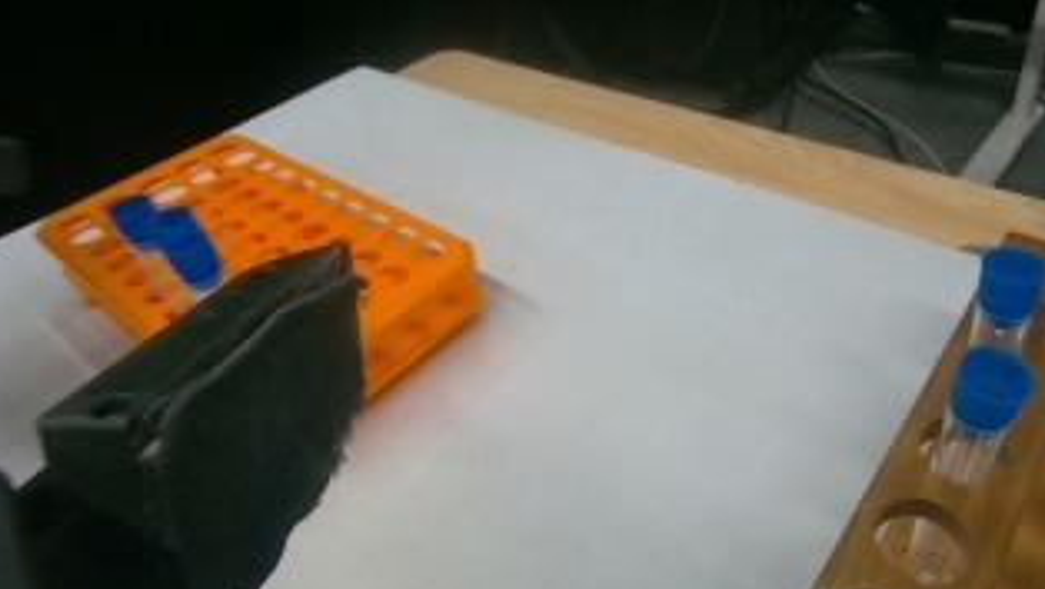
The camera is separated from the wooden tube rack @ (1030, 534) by 179 millimeters.
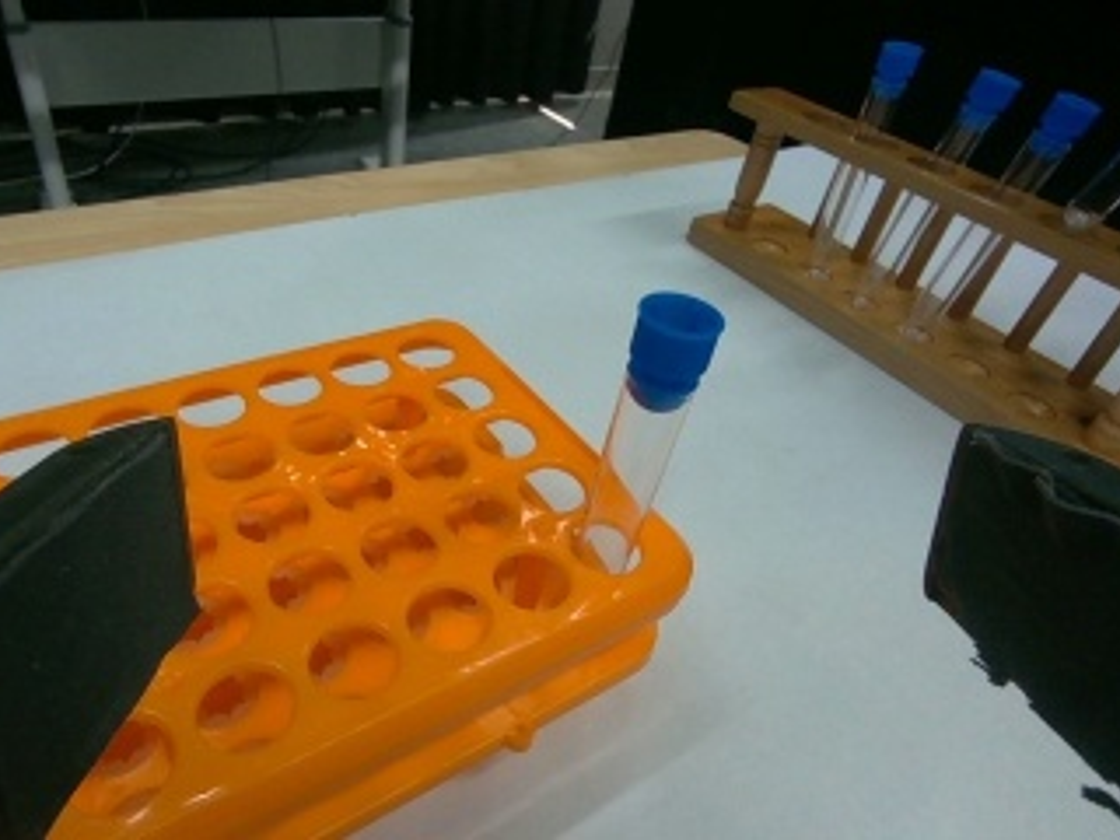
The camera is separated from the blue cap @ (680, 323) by 145 millimeters.
